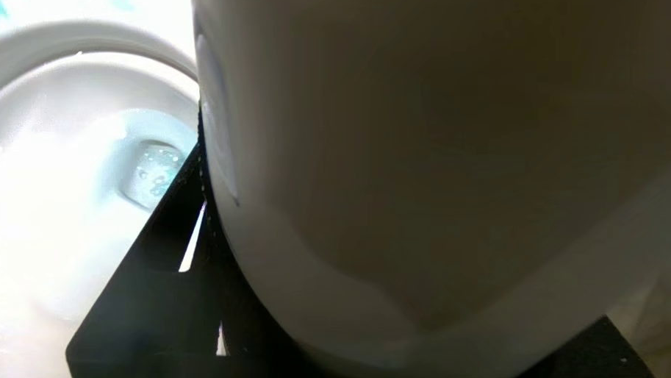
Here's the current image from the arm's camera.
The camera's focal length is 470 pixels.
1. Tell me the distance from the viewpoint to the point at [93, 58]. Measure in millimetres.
It's about 396mm away.
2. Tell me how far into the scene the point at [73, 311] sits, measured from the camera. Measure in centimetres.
44.9cm or so.
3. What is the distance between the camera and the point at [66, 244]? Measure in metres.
Approximately 0.467m.
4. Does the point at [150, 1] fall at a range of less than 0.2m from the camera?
no
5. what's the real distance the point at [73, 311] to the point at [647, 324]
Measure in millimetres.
885mm or so.
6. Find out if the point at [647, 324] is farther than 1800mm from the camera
no
